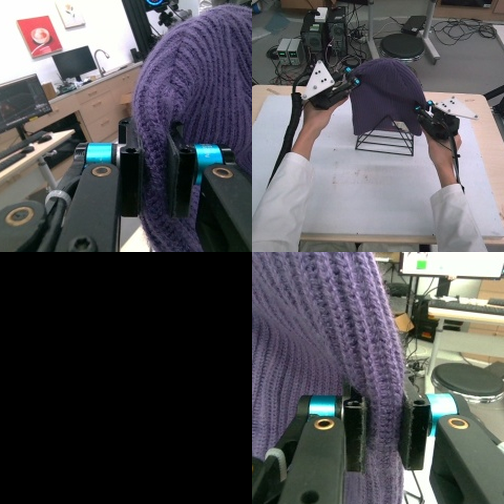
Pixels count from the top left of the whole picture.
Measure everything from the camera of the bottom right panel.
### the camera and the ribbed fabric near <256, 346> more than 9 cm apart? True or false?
True

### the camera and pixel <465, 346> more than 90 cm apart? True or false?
True

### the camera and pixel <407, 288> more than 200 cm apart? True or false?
True

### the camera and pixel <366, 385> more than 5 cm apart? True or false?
True

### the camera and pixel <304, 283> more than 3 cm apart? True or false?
True

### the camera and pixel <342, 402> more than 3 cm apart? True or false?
True

